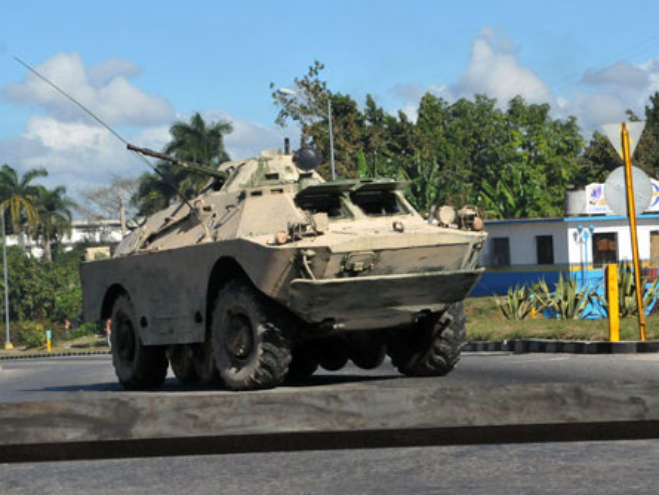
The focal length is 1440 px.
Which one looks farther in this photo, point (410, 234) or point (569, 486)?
point (410, 234)

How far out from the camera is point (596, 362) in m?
16.1

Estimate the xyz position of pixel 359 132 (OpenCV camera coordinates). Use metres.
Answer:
(1.12, -4.36, 54.55)

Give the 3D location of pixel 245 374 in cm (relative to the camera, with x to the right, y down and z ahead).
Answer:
(-75, 112, 1269)

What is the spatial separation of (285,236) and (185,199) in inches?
106

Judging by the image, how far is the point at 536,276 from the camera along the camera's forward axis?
36051 mm

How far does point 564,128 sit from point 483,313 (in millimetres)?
46620

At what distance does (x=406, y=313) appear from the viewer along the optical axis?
12.7 metres

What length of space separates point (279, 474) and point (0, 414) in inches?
162

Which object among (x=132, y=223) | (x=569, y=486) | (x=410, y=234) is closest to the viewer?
(x=569, y=486)

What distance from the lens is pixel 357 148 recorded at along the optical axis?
53393 mm

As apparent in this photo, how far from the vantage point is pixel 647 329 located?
19660mm

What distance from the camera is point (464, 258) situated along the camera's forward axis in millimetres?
12701

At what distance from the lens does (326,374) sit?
53.5 ft

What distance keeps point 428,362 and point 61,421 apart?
1053 cm

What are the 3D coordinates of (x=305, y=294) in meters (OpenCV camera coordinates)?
(-0.20, 0.39, 12.10)

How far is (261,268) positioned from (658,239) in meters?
25.8

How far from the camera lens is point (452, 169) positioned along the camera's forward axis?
6507cm

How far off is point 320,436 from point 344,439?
0.06 metres

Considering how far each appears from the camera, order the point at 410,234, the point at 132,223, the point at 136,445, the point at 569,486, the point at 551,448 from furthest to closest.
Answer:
the point at 132,223, the point at 410,234, the point at 551,448, the point at 569,486, the point at 136,445

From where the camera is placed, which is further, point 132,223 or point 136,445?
point 132,223

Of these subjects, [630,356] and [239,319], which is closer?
[239,319]

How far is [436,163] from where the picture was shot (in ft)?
191
